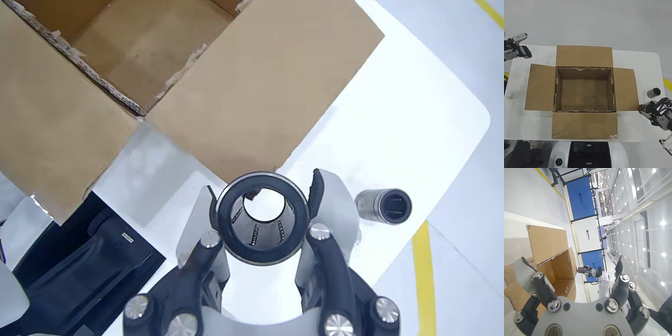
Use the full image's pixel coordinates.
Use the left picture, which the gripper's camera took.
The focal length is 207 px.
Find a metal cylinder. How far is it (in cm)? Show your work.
Position in the image: (225, 224)
Endpoints: (263, 171), (263, 265)
Size in pixels = 265 - 171 = 94 px
Physical size ≈ 4.7 cm
Distance = focal length × physical size / size in pixels = 207 × 4.7 / 94 = 10.4 cm
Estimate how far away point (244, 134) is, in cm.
18.7
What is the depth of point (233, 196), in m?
0.105
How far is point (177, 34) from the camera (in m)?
0.334
